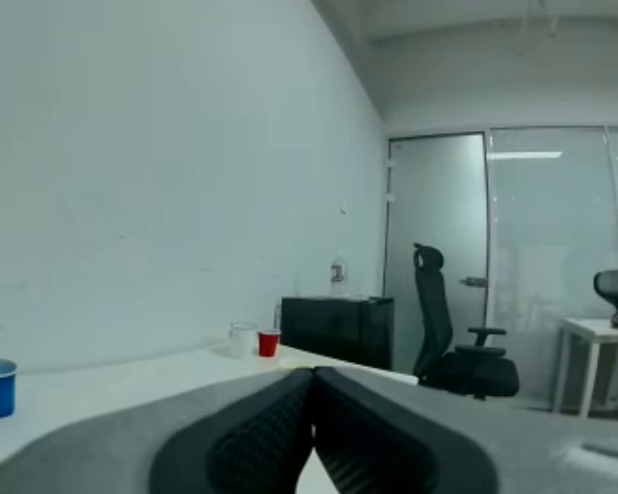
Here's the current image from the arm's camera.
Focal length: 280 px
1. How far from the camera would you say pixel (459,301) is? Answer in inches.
86.6 inches
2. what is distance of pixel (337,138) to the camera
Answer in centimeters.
164.0 centimeters
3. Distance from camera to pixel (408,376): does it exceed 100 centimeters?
no
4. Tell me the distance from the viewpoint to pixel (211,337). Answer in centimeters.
87.1 centimeters
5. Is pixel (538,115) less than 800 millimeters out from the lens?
no
